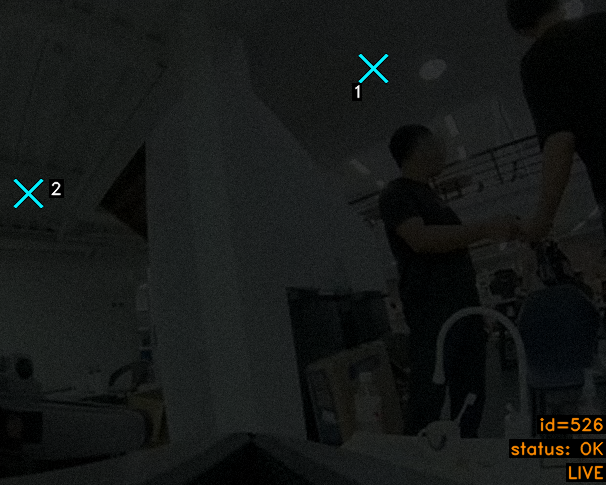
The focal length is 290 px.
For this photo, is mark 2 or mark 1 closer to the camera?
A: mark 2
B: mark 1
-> A: mark 2
